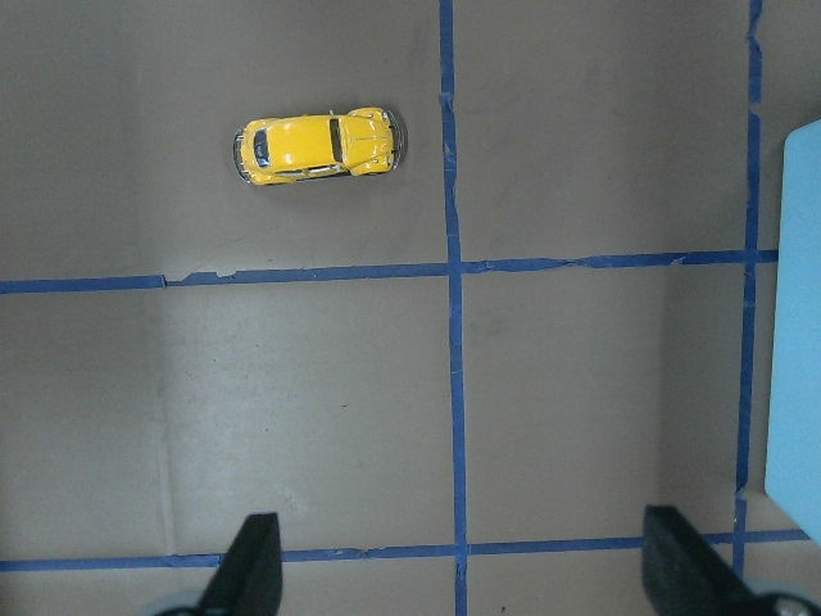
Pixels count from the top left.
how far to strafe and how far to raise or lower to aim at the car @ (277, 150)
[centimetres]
11.1 centimeters to the left, 14.3 centimeters up
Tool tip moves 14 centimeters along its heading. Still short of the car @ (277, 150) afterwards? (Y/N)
Y
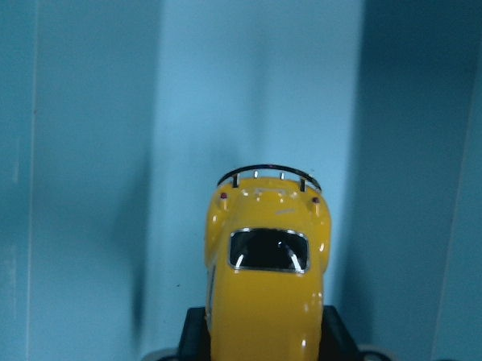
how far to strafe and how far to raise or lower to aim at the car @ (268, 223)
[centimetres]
0.1 centimeters to the right, 5.1 centimeters up
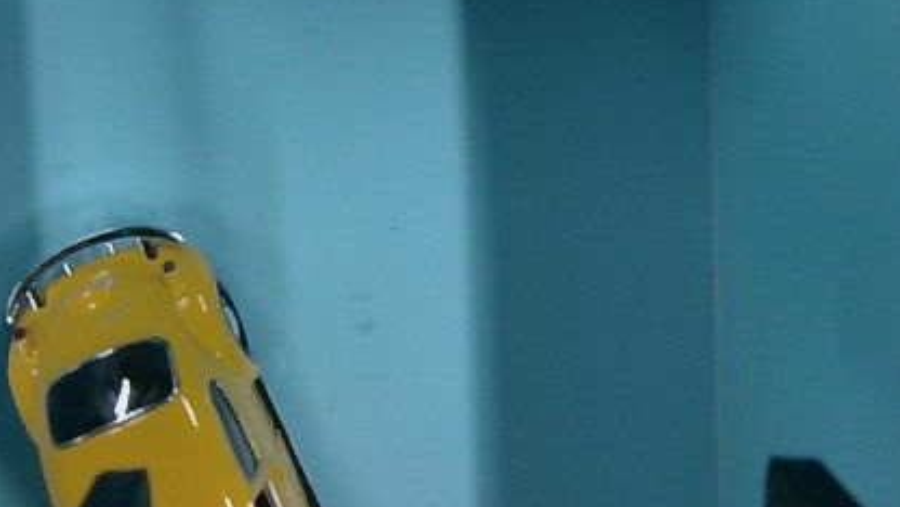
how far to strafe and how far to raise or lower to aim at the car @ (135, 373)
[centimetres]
5.9 centimeters to the left, 0.7 centimeters up
